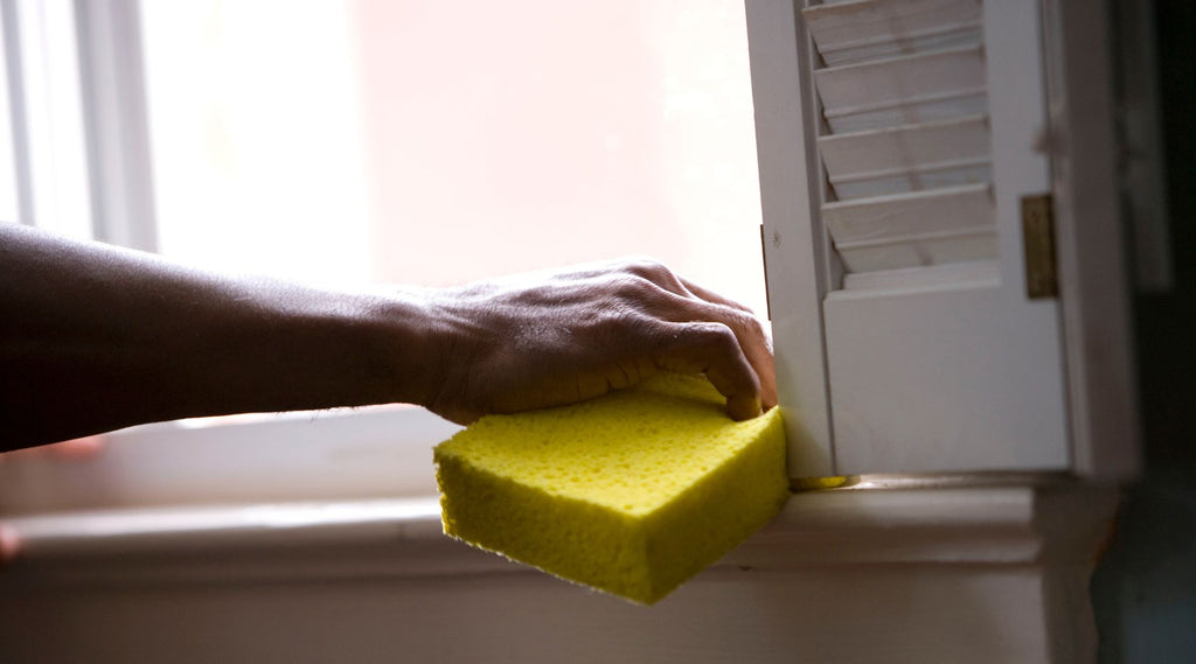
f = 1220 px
Find out if the brass hinge at (1040, 245) is farther than 0.3 metres from the camera -> Yes.
Depth of the yellow sponge from the viewer? Give it in meters. Just the number. -> 0.560
distance the yellow sponge at (617, 483) and the brass hinge at (1040, 245)
Give it in meters. Just the number. -> 0.220
How far is the point at (821, 289) from me, looking through this camera? Give it in meters. Just the number. -> 0.609
